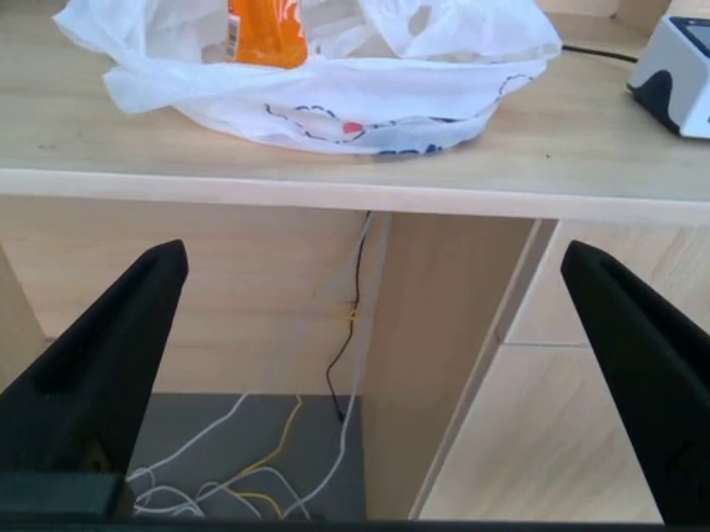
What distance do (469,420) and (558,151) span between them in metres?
0.279

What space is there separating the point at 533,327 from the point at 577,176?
14.0 cm

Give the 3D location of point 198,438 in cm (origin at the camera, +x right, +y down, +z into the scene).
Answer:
(-37.6, 41.4, 113.6)

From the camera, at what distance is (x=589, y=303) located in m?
0.124

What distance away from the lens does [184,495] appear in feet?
3.445

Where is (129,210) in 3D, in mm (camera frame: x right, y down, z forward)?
(-408, -100, 857)

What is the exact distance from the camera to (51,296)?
38.77 inches

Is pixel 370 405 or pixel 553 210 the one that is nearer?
pixel 553 210

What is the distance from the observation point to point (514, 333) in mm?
421

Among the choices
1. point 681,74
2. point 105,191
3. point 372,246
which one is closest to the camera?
point 105,191

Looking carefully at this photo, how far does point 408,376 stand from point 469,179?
450 millimetres

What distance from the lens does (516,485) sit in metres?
0.594

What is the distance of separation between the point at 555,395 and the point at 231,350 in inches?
31.31

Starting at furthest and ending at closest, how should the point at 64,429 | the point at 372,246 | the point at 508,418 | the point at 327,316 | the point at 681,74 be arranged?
the point at 327,316 > the point at 372,246 > the point at 508,418 > the point at 681,74 > the point at 64,429

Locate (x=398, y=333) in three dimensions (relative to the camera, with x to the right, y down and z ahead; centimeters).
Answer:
(6.9, 11.1, 79.1)

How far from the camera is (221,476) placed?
1.082m

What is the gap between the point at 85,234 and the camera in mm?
881

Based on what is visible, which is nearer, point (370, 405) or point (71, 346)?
point (71, 346)

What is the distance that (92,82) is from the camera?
38.7 centimetres

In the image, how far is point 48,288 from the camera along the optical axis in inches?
38.24

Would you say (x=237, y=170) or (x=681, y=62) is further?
(x=681, y=62)

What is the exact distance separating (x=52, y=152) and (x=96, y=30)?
0.083m

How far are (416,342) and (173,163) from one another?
45.0 cm
